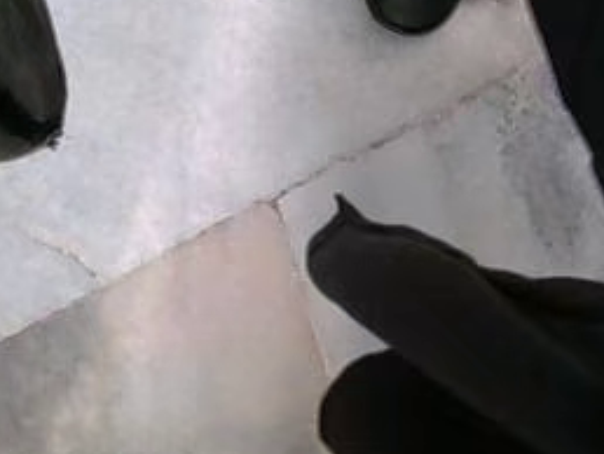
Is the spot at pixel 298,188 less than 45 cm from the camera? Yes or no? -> no
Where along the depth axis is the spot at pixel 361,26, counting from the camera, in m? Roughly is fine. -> 0.60 m
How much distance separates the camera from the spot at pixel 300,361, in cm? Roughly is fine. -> 62 cm
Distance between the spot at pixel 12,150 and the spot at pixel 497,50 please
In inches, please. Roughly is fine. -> 21 in
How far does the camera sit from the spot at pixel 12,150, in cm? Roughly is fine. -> 9 cm
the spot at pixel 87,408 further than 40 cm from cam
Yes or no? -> yes
